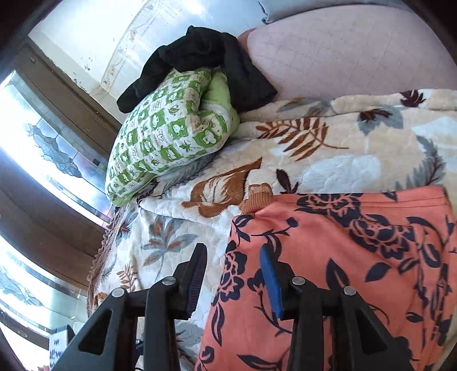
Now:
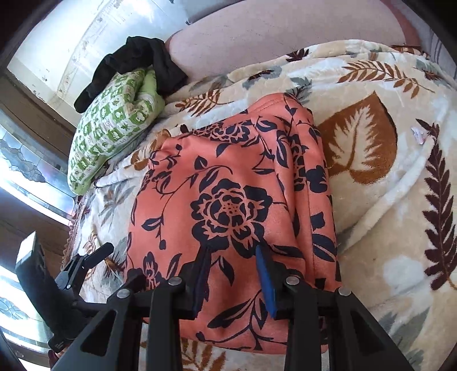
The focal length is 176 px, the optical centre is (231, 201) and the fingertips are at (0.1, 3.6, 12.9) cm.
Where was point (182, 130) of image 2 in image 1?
[280, 179]
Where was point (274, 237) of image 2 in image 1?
out of view
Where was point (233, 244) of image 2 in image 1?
out of view
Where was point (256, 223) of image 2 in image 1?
out of view
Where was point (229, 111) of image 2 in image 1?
[356, 174]
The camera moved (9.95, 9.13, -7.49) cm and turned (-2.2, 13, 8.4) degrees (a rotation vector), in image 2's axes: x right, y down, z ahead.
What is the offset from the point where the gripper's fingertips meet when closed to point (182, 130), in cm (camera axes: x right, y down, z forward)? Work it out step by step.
Match in image 1: (280, 179)
Lens distortion: too large to triangulate
Estimated depth ≈ 30.3 cm
Right of the camera ≈ -9.3 cm
Down from the camera ≈ -13.4 cm
From the fingertips = (right, down, depth) - fingertips = (-9.3, -13.4, 30.3) - (0.1, 3.6, 12.9) = (-9.4, -17.0, 17.4) cm
Between the fingers? no
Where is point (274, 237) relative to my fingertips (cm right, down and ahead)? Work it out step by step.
Match in image 1: out of view, so can't triangulate
Estimated depth ≈ 12.1 cm
Right of the camera ≈ 3.1 cm
Down from the camera ≈ 2.6 cm
From the fingertips = (right, down, depth) - fingertips = (3.1, 2.6, 12.1) - (0.1, 3.6, 12.9) = (3.0, -1.0, -0.8) cm
Between the fingers? maybe
